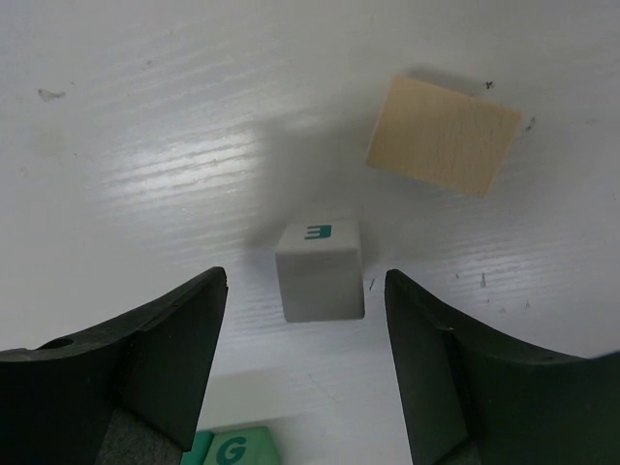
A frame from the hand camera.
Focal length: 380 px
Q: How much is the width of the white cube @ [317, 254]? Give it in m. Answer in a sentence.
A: The physical width of the white cube @ [317, 254] comes out to 0.029 m.
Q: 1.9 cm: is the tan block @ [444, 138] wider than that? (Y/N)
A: Y
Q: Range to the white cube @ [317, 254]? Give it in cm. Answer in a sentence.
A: Measured from the camera, the white cube @ [317, 254] is 13.0 cm away.
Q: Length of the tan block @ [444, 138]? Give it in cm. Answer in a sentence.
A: The maximum extent of the tan block @ [444, 138] is roughly 4.3 cm.
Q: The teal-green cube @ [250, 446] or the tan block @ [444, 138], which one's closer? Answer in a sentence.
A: Of the tan block @ [444, 138] and the teal-green cube @ [250, 446], the shallower in depth is the tan block.
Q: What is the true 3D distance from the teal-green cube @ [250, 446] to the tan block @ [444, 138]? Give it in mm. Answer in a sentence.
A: The distance from the teal-green cube @ [250, 446] to the tan block @ [444, 138] is 168 mm.
